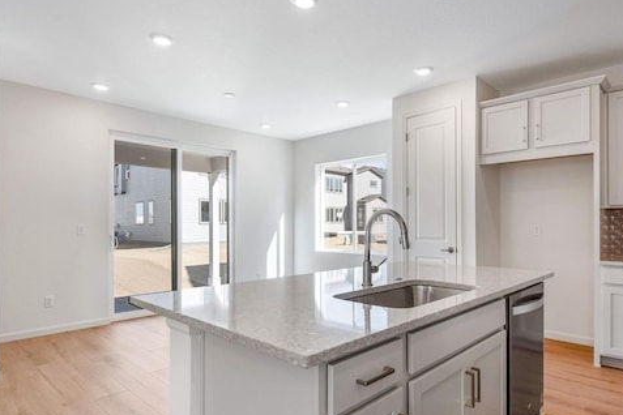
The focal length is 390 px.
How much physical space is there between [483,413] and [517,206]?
2716 mm

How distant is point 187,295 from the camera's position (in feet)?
5.31

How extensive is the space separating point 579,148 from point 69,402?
4.15 metres

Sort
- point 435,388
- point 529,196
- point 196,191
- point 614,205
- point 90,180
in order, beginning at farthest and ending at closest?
point 196,191 > point 90,180 > point 529,196 > point 614,205 > point 435,388

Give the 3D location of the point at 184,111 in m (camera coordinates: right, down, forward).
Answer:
(-1.54, -1.18, 5.05)

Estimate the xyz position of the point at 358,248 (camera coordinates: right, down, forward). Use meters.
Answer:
(0.71, 0.61, 5.64)

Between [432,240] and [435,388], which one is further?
[432,240]

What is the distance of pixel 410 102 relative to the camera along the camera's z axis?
13.3 feet

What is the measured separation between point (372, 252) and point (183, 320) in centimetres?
433

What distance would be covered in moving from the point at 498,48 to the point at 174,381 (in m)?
3.13

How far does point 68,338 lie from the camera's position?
13.5 ft

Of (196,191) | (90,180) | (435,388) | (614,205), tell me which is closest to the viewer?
(435,388)

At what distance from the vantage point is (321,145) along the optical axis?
612cm

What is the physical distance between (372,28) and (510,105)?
1552 millimetres

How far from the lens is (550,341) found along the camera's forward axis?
3475 millimetres

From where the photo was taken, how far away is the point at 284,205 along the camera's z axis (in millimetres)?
6456

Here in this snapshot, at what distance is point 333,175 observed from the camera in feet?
20.1

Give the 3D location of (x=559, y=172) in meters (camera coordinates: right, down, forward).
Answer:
(2.36, -0.33, 3.48)

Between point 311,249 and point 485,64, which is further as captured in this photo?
point 311,249

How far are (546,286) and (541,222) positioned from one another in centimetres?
62

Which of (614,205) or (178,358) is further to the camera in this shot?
(614,205)

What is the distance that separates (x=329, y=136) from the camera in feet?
19.7

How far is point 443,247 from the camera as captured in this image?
3.74 metres
